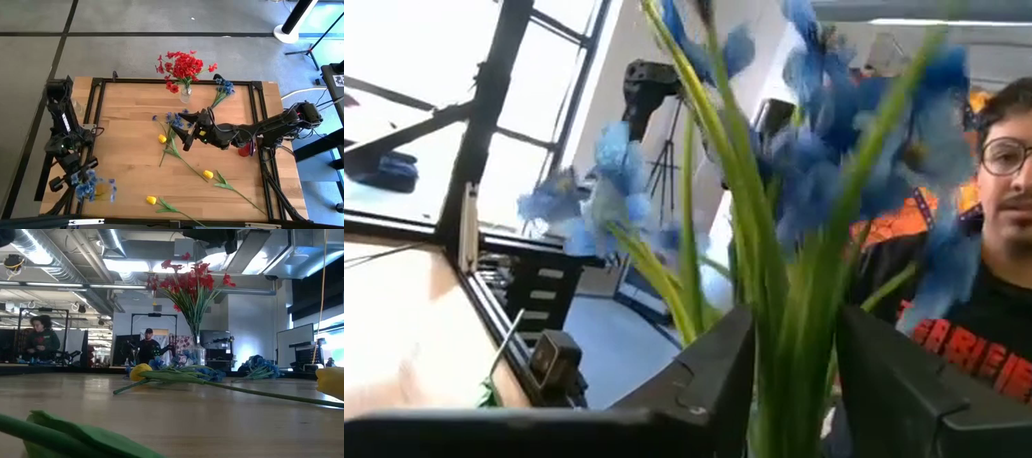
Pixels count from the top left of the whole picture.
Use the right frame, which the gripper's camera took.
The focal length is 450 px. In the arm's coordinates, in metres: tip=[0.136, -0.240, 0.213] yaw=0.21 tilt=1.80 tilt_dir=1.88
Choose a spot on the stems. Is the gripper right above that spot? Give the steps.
Stems: at (783, 331)
Where the gripper would land: (794, 330)
Gap right in the image ≈ -0.003 m
Gap up in the image ≈ -0.004 m
Image right, in the arm's axes = (cos(yaw), sin(yaw)) = (cos(0.21), sin(0.21)) = (0.978, 0.208)
Image up, in the arm's axes = (-sin(yaw), cos(yaw)) = (-0.208, 0.978)
Move = gap right × image right + gap up × image up = -0.003 × (0.978, 0.208) + (-0.004) × (-0.208, 0.978) = (-0.002, -0.005) m
Goal = tip + move = (0.136, -0.240) + (-0.002, -0.005) = (0.134, -0.245) m
Length of the move = √((-0.002)² + (-0.005)²) = 0.005 m
Lined up (within 0.02 m)? 0.005 < 0.02, so yes
